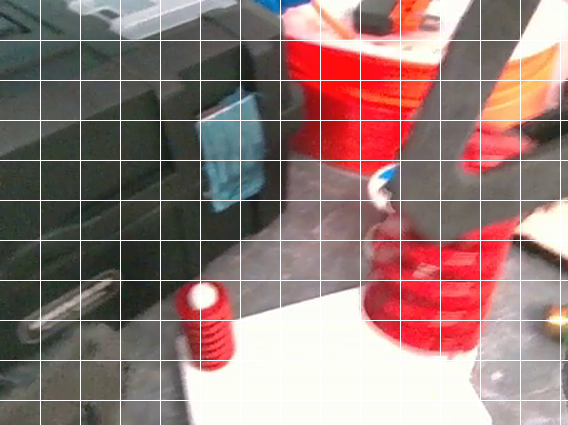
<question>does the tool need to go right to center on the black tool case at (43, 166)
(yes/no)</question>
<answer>no</answer>
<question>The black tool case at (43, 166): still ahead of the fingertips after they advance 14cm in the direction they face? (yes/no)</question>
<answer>yes</answer>
